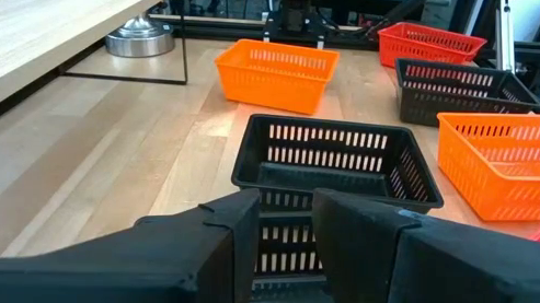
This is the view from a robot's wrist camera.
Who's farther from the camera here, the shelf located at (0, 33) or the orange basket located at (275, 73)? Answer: the orange basket
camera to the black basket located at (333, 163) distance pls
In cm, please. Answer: ~39.1 cm
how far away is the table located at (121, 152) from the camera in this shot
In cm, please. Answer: ~40.0 cm
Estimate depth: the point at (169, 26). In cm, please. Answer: ~73.2 cm
